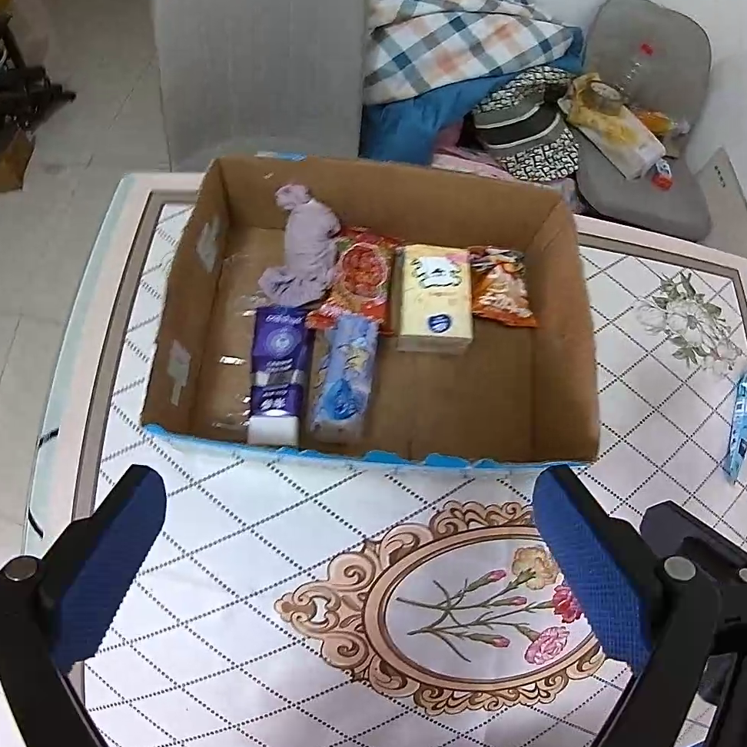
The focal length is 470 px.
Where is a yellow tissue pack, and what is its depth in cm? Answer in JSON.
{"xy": [433, 299], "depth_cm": 39.8}
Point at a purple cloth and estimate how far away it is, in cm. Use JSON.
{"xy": [306, 253], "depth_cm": 40.7}
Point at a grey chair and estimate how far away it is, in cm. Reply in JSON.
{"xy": [260, 49], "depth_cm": 69.2}
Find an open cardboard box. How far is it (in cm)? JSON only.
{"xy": [563, 349], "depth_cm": 36.8}
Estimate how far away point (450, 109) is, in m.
0.833
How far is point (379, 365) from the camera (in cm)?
42.0
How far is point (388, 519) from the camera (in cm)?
37.7
